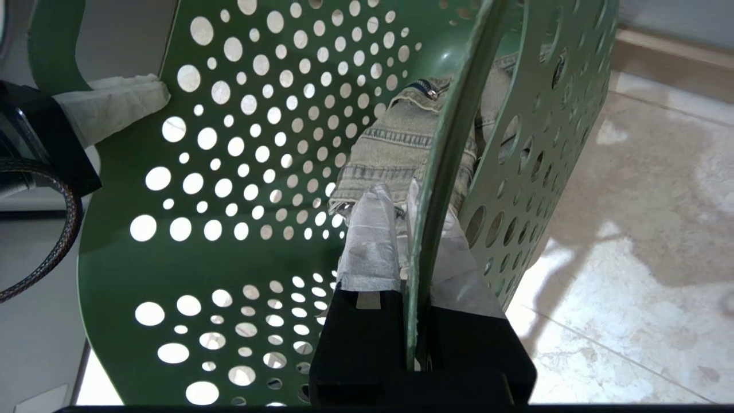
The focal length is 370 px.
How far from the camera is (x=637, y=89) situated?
0.52m

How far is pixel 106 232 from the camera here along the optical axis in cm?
24.0

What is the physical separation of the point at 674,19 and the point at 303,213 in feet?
1.58

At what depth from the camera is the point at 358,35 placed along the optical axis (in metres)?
0.37

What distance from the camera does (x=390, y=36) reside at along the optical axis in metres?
0.40

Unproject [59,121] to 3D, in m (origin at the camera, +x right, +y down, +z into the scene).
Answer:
(-0.161, -0.043, 0.187)

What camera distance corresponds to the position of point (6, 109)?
17.7 centimetres

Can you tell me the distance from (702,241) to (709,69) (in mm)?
224

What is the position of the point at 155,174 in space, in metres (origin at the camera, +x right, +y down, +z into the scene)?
(-0.149, -0.021, 0.254)

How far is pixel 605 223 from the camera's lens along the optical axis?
1.751ft

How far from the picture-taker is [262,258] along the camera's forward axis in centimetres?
34.8

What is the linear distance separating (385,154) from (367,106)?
84mm

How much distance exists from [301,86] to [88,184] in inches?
7.39

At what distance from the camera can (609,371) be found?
52.8 cm

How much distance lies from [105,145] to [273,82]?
135 millimetres

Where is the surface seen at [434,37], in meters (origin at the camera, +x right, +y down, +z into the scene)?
(0.075, -0.192, 0.416)

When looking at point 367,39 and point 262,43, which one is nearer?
point 262,43

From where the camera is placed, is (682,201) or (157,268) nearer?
(157,268)

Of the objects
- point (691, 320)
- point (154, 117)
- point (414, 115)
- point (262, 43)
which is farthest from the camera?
point (691, 320)

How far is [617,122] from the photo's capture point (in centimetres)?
52.7

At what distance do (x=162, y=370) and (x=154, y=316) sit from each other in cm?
4.4

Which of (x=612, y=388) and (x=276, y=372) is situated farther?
(x=612, y=388)

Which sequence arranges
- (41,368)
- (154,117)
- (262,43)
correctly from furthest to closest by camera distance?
(41,368), (262,43), (154,117)
